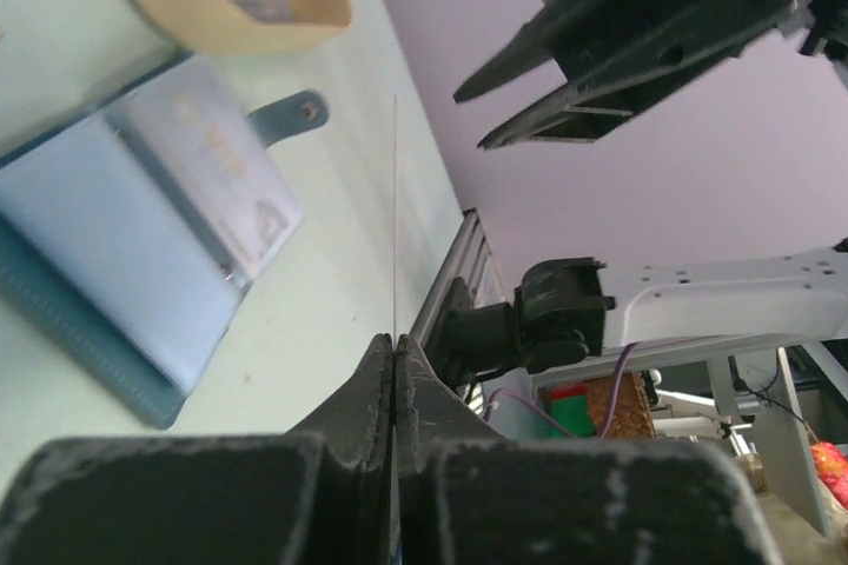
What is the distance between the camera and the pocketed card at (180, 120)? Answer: Measured from the camera, the pocketed card at (180, 120) is 22.0cm away.
